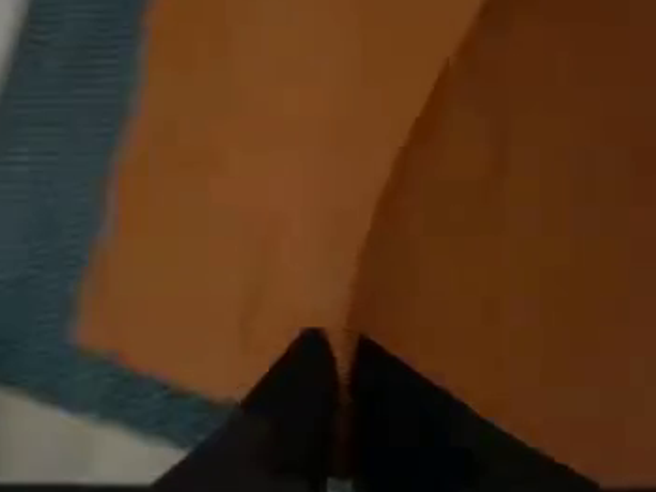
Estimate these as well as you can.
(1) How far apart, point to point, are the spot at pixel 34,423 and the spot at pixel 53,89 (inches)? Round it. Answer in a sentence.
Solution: A straight line from the spot at pixel 34,423 to the spot at pixel 53,89 would be 7 inches long.
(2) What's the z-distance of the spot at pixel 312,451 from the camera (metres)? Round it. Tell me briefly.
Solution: The spot at pixel 312,451 sits 0.07 metres from the camera.
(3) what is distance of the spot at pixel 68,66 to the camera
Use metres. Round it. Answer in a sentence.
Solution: From the lens, the spot at pixel 68,66 is about 0.32 metres away.
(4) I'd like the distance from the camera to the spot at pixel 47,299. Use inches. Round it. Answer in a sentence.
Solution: The camera sees the spot at pixel 47,299 at a depth of 12 inches.
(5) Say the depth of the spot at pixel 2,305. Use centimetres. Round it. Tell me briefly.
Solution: The depth of the spot at pixel 2,305 is 30 centimetres.
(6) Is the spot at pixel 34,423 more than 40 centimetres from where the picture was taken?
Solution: No.
